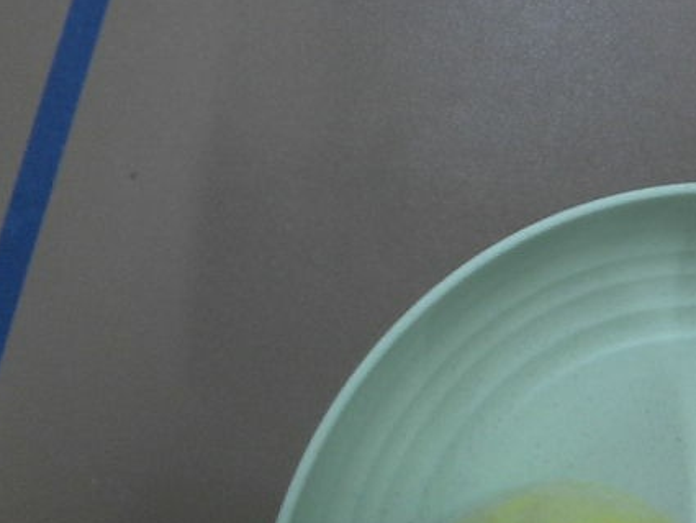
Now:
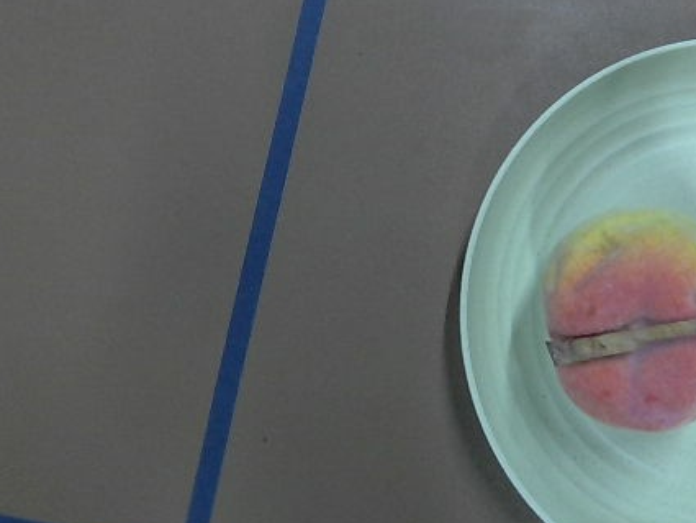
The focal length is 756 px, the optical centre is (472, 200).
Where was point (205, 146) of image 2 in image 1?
out of view
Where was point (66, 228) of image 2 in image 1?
out of view
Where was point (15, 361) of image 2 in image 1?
out of view
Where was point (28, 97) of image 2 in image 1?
out of view
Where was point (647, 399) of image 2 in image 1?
out of view
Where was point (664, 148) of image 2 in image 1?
[619, 347]
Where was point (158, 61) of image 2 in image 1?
out of view
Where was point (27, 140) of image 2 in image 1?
out of view
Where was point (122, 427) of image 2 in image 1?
out of view
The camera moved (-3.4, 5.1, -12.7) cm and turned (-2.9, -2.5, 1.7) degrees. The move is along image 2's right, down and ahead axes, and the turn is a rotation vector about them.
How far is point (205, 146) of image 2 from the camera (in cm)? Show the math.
In image 1: out of view, so can't triangulate
Depth ~ 33.5 cm
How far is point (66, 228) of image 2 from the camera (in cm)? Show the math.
In image 1: out of view, so can't triangulate
Depth ~ 33.2 cm
